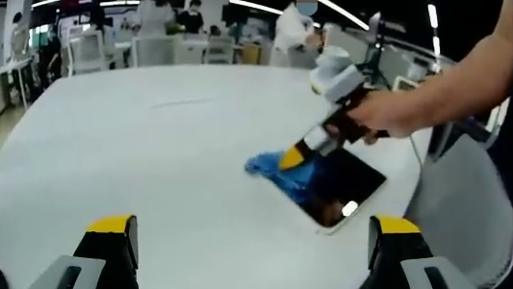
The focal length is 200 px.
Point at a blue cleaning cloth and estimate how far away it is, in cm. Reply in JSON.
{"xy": [293, 181], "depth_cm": 30.1}
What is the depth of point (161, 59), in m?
1.78
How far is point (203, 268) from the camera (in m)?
0.17
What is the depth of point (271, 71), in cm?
131.5
